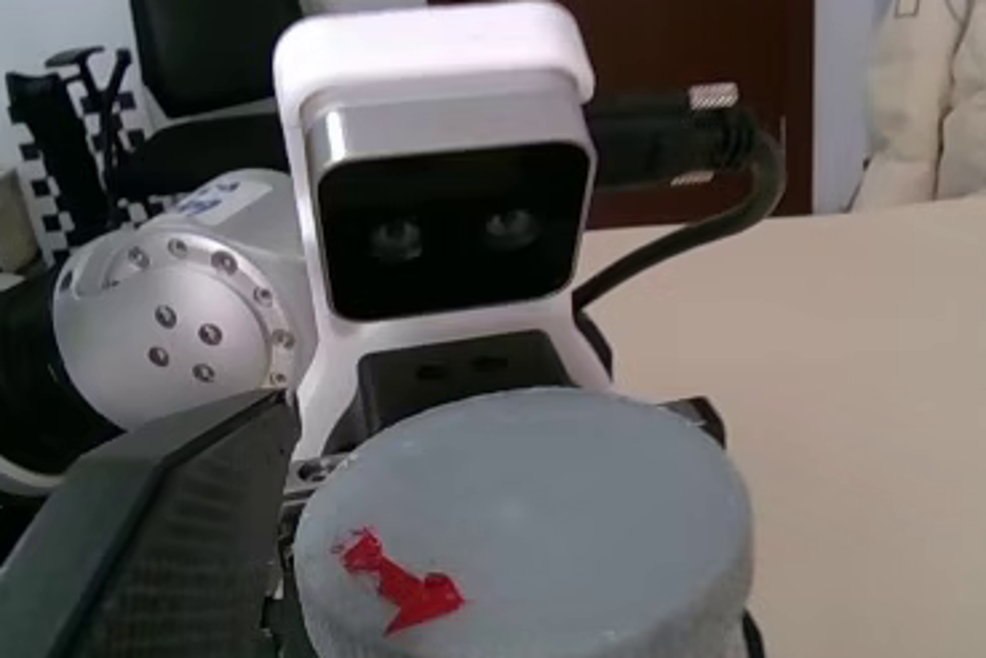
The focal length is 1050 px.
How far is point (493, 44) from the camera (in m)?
0.153
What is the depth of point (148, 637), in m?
0.068
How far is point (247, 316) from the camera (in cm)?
24.9
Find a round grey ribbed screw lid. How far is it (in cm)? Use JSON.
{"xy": [583, 517], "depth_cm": 10.2}
